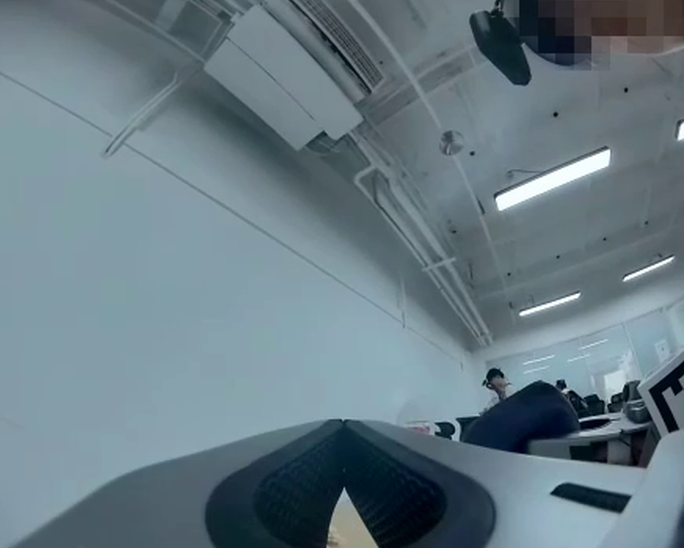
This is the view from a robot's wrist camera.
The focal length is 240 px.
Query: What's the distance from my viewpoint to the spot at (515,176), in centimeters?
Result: ~255.2 cm
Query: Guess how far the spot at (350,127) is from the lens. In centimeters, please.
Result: ~152.5 cm
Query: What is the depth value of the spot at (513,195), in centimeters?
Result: ~181.4 cm
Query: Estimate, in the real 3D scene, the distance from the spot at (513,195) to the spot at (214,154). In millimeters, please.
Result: ~2353 mm
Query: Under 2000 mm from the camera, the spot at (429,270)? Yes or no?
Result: no
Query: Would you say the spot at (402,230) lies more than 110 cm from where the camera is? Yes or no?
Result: yes
